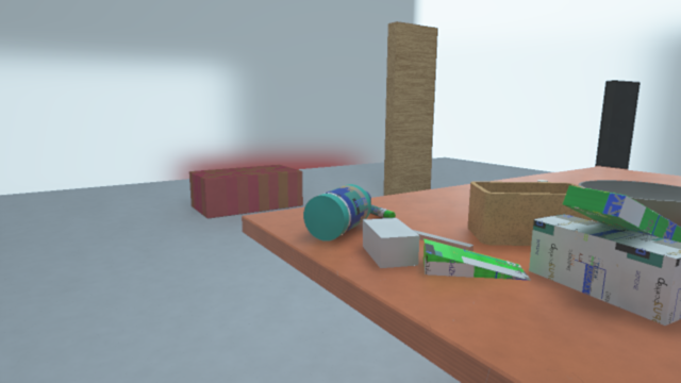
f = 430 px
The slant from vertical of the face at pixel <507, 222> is 0°.
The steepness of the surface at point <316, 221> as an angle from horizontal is 90°.
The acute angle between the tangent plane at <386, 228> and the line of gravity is 90°.
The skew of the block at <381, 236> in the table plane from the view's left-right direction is 78°.
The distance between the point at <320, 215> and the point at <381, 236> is 117 millimetres.
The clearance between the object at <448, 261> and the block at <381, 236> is 6 millimetres.
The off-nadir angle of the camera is 79°.
